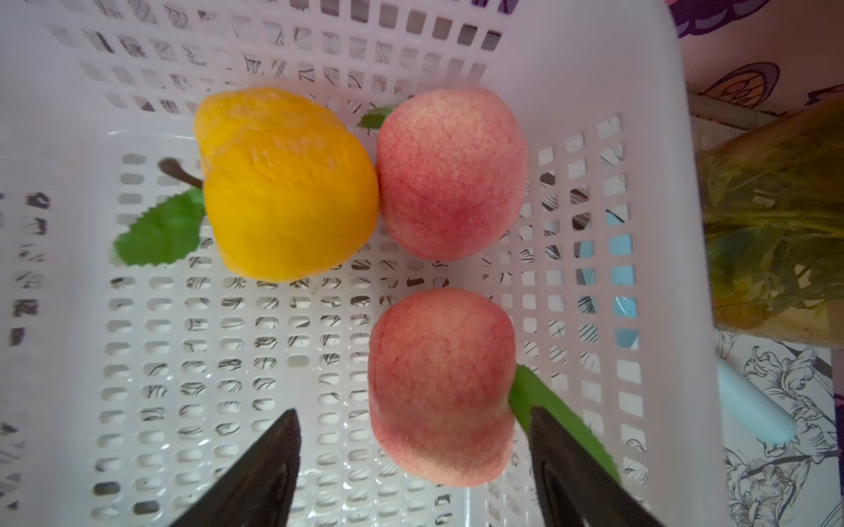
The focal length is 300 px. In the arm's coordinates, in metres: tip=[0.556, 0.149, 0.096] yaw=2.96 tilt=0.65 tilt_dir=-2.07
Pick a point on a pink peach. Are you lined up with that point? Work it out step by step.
Pink peach: at (440, 387)
Going straight down, the gripper lands at: (409, 416)
Gap right in the picture ≈ 0.010 m
Gap up in the picture ≈ 0.010 m
Picture right, in the arm's axes = (cos(yaw), sin(yaw)) = (cos(2.96), sin(2.96)) = (-0.984, 0.181)
Picture up, in the arm's axes = (-sin(yaw), cos(yaw)) = (-0.181, -0.984)
Move = gap right × picture right + gap up × picture up = 0.010 × (-0.984, 0.181) + 0.010 × (-0.181, -0.984) = (-0.012, -0.008) m
Goal = tip + move = (0.556, 0.149) + (-0.012, -0.008) = (0.544, 0.141) m
Length of the move = √((-0.012)² + (-0.008)²) = 0.014 m
Lined up (within 0.02 m)? 0.014 < 0.02, so yes
